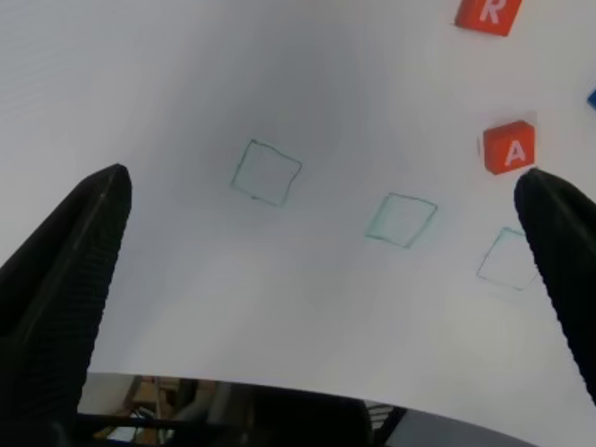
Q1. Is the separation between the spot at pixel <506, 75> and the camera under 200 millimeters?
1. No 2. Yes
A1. 1. No

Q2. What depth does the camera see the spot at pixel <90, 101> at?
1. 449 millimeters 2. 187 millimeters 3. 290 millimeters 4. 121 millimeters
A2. 3. 290 millimeters

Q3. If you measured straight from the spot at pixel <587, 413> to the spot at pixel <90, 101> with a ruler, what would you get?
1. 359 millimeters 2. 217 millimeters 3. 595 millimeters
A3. 3. 595 millimeters

